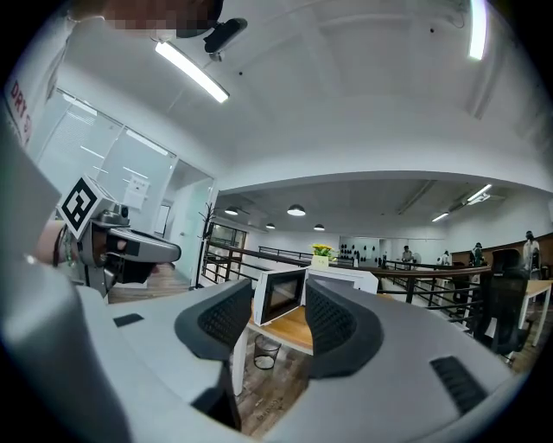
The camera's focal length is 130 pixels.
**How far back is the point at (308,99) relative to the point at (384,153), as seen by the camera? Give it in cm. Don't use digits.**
forty-eight centimetres

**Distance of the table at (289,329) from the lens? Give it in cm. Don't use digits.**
forty-nine centimetres

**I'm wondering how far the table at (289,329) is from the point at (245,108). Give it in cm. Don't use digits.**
three hundred thirteen centimetres

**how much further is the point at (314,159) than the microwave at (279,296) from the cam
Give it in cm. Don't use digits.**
one hundred twenty centimetres

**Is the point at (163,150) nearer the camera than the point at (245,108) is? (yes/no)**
yes

